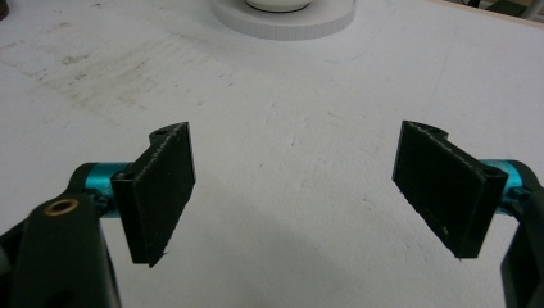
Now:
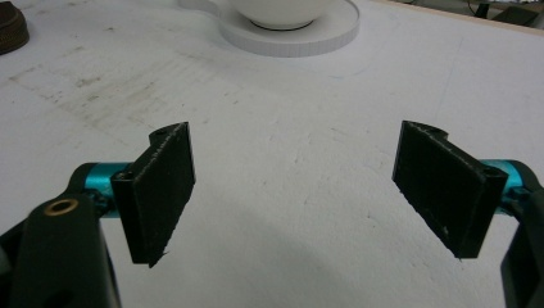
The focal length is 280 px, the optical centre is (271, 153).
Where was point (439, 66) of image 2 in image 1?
[434, 53]
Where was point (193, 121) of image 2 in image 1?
[186, 102]
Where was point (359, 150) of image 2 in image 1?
[356, 135]
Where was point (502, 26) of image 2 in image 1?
[495, 16]
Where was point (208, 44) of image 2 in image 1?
[201, 24]
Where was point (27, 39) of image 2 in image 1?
[7, 11]
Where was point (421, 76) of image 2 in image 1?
[417, 63]
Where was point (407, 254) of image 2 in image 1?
[402, 236]
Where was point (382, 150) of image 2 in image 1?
[378, 135]
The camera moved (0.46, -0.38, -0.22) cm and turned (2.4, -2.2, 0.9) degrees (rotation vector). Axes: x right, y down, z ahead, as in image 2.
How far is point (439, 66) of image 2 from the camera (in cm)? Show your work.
Same point in image 1: (434, 53)
Lens distortion: small
With the camera's turn undone = (434, 53) rotated by (-2.4, 2.2, -0.9) degrees = (445, 61)
Disparity in x = 445 - 439 = 6 px, too small to triangulate
Depth ≈ 26.9 cm
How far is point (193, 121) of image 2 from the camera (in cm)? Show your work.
Same point in image 1: (186, 102)
Lens distortion: small
With the camera's turn undone = (186, 102) rotated by (-2.4, 2.2, -0.9) degrees = (197, 116)
Disparity in y = 116 - 121 = -5 px, too small to triangulate
Depth ≈ 22.0 cm
